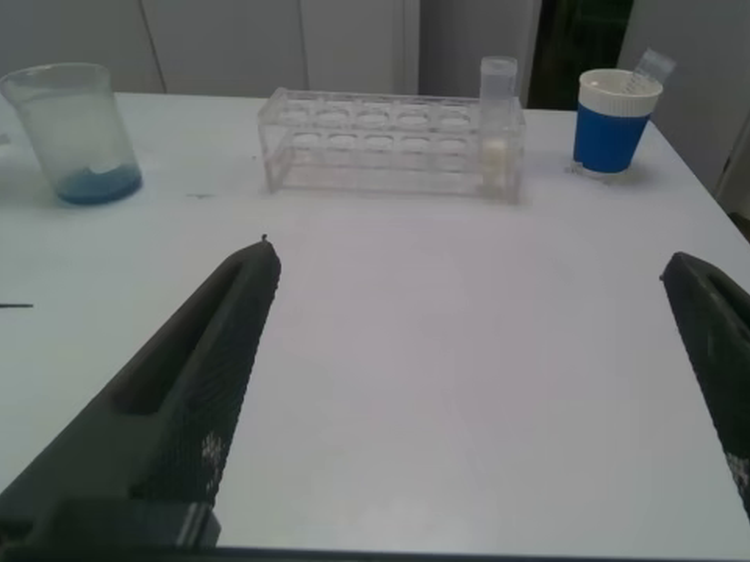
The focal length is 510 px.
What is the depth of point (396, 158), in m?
0.461
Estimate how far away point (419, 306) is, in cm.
36.4
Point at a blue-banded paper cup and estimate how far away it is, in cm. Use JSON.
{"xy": [614, 111], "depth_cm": 47.0}
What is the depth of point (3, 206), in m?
0.451
